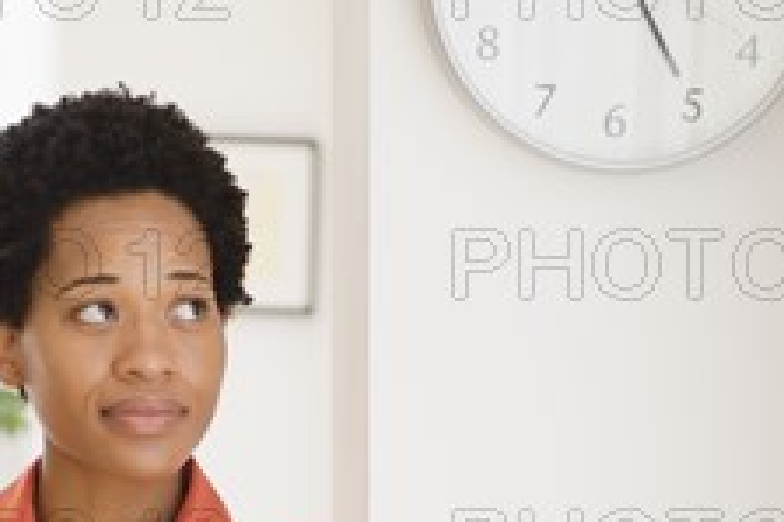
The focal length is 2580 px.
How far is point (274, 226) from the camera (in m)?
5.281
